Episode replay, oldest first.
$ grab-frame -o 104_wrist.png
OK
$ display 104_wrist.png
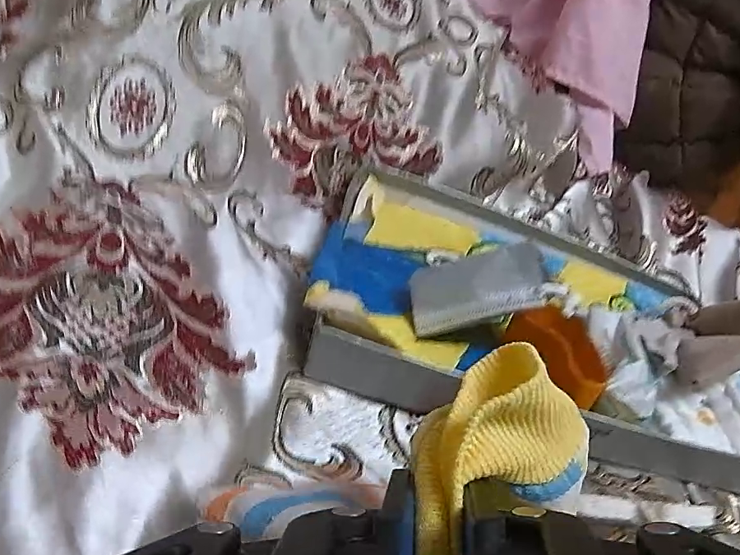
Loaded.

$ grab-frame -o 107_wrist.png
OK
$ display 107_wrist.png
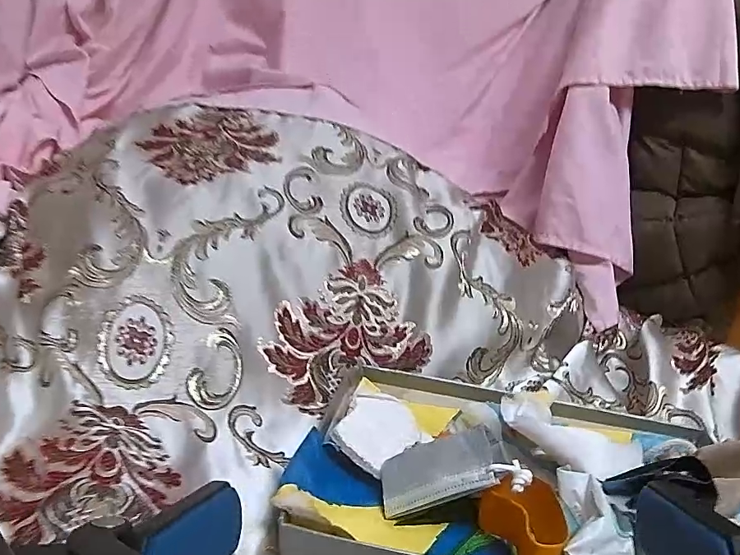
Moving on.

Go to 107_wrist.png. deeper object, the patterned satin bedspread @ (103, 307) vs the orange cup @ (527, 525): the patterned satin bedspread
